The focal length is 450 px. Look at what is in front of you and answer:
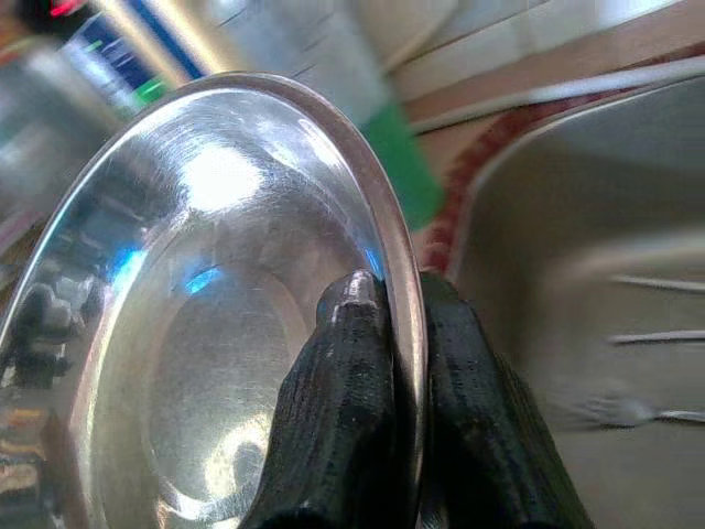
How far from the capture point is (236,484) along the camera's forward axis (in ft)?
0.412

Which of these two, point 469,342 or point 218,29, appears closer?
point 469,342

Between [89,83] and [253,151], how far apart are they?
20.3 centimetres

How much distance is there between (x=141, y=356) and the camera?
6.79 inches

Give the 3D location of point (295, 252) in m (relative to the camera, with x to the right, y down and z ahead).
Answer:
(-0.018, -0.002, 0.135)

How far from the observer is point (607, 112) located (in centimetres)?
29.0

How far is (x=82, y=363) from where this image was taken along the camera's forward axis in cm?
18.1

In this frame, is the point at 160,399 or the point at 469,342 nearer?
the point at 469,342

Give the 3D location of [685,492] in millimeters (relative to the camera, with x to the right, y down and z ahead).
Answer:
(194, 137, 261)

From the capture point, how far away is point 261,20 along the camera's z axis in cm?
20.8

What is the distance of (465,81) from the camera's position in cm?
39.7

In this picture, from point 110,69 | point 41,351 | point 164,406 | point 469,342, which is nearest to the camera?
point 469,342

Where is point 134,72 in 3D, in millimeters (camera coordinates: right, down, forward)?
(-132, -112, 264)

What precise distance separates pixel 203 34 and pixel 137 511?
22.0 centimetres

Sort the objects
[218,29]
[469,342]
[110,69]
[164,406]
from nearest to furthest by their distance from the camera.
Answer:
[469,342]
[164,406]
[218,29]
[110,69]

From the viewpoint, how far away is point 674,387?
0.301 meters

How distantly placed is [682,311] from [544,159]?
15.4cm

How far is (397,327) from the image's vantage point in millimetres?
73

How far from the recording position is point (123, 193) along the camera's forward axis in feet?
0.554

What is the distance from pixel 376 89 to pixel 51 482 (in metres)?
0.232

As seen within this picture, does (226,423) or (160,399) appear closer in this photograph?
(226,423)

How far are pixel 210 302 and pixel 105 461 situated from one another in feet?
0.241

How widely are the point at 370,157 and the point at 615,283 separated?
34.8cm
